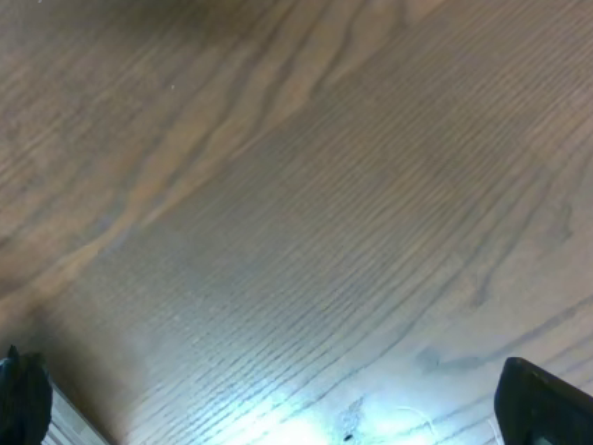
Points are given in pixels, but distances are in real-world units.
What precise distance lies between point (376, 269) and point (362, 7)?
172 mm

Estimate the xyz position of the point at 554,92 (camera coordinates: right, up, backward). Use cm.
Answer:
(17.1, 8.6, -30.8)

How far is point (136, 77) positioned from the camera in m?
0.289

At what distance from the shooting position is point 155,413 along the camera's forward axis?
29.9 cm

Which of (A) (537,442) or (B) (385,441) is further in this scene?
(B) (385,441)

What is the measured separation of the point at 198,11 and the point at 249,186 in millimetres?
117

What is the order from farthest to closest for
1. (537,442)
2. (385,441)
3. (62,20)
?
(385,441) → (62,20) → (537,442)

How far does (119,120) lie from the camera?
11.38 inches

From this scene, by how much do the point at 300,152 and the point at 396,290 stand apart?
11.2 centimetres

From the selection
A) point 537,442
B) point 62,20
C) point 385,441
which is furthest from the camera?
point 385,441

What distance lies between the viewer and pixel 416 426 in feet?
1.022

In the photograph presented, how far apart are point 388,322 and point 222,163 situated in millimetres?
153

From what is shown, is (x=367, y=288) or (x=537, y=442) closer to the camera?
(x=537, y=442)

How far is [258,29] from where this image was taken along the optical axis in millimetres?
293

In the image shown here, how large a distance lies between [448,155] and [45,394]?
0.901 feet

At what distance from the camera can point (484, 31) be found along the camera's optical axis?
11.95 inches

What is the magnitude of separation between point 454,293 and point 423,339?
3.7 cm

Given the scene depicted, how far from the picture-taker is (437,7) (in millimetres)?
301

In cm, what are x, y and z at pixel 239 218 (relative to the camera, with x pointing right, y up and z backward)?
(-3.8, 0.3, -29.7)

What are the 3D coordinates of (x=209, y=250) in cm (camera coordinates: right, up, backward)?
(-5.7, -1.8, -29.7)

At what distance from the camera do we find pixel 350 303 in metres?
0.305

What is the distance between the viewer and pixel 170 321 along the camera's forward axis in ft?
0.974
